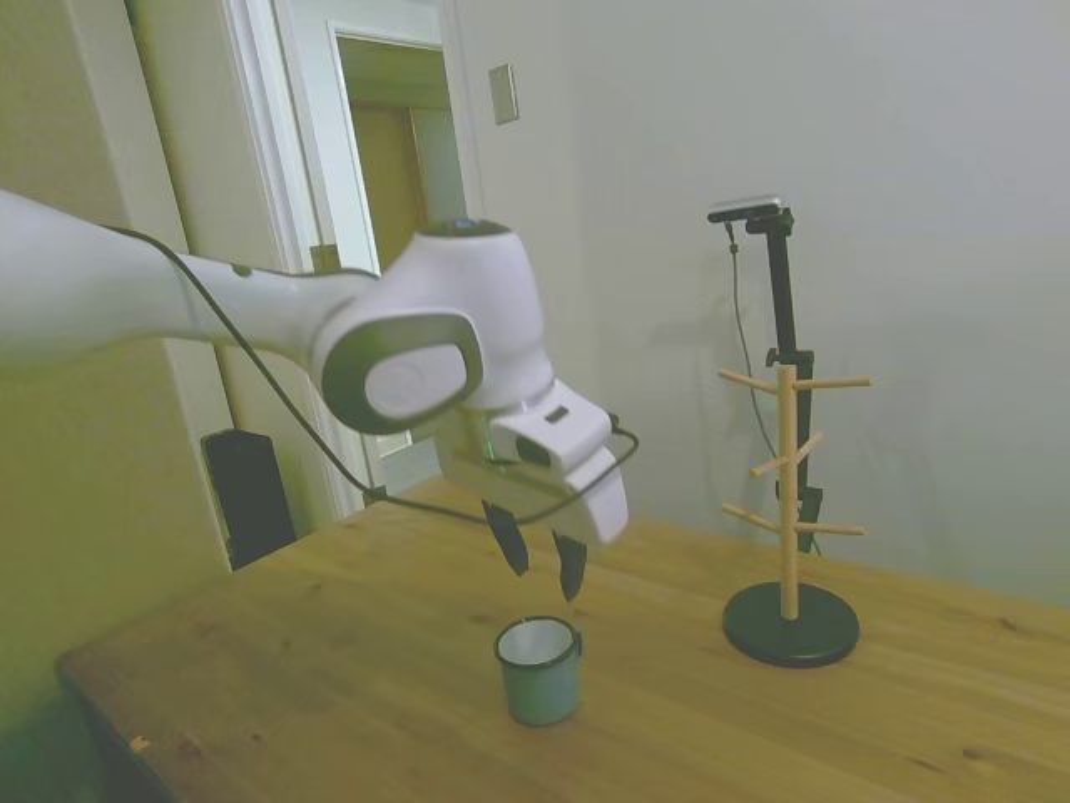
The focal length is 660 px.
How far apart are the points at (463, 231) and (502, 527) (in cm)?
29.5
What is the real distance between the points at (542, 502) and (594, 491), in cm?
6.6
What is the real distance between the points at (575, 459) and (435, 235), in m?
0.19
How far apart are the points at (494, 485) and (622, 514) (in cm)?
12.6
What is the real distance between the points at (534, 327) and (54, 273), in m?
0.29
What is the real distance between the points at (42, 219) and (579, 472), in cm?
36.3
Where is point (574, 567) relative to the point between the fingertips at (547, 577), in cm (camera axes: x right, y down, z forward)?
2.3, -2.2, -4.8
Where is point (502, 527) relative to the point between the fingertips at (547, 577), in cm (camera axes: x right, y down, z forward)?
-4.4, -5.1, -1.0
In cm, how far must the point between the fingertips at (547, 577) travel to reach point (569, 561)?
7.0
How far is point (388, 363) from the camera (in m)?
0.43
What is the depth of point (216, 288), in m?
0.48
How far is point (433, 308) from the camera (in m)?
0.45
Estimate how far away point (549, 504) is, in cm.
54.7
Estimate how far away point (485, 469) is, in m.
0.59
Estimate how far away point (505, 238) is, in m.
0.47
